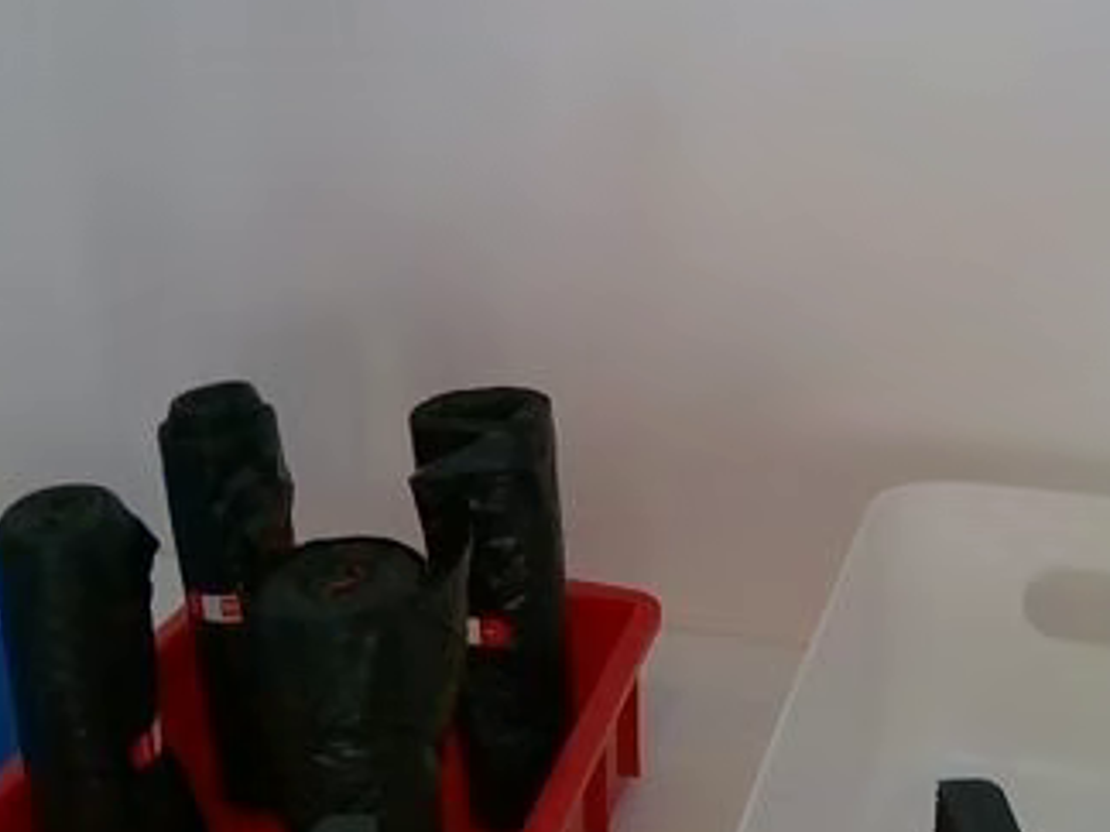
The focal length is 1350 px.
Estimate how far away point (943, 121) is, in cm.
51.6
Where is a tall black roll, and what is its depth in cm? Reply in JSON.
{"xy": [121, 830], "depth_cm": 39.2}
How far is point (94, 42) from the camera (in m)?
0.604
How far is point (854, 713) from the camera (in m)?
0.474
